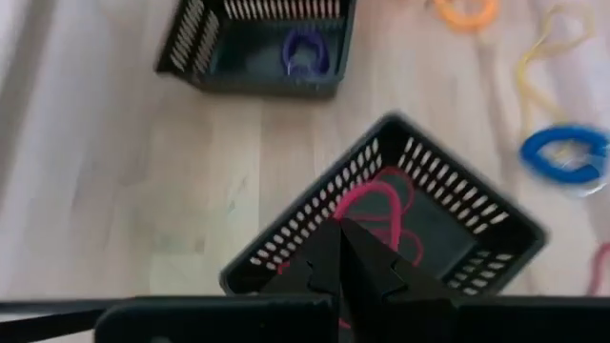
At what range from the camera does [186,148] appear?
290 mm

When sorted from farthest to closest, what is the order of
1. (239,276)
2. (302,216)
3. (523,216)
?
1. (302,216)
2. (239,276)
3. (523,216)

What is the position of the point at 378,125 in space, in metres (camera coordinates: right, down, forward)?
(0.047, -0.033, 0.205)

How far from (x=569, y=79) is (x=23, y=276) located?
19.71 inches

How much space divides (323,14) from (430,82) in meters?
0.12

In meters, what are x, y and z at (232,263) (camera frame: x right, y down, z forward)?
(-0.047, 0.055, 0.191)

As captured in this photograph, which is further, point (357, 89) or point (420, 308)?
point (357, 89)

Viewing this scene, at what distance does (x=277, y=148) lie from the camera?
0.890ft

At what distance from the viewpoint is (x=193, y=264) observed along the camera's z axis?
10.09 inches

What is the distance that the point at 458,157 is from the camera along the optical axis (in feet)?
0.78

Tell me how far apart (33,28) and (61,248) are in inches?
11.71

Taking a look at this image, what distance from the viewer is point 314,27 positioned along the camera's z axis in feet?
0.98

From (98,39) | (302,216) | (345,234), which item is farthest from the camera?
(98,39)

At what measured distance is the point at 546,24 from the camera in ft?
0.84

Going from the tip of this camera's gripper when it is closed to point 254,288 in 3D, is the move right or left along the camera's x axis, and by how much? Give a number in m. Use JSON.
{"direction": "left", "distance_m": 0.045}

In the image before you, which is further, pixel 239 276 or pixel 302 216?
pixel 302 216

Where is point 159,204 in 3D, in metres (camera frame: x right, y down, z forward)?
(-0.134, 0.027, 0.278)

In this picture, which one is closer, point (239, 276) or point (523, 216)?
point (523, 216)

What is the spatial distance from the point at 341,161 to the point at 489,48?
175mm

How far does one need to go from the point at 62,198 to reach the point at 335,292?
344 mm

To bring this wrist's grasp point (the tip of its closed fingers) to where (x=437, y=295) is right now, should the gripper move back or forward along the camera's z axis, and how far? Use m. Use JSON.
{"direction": "back", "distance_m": 0.052}

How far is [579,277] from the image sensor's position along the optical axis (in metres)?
0.20

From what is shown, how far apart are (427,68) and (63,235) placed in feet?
1.21

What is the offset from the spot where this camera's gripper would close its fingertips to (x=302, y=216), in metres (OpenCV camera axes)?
(-0.014, 0.012, 0.117)

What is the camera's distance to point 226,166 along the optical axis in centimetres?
27.6

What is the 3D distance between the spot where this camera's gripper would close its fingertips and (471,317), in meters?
0.07

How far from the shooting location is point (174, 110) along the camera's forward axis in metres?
0.30
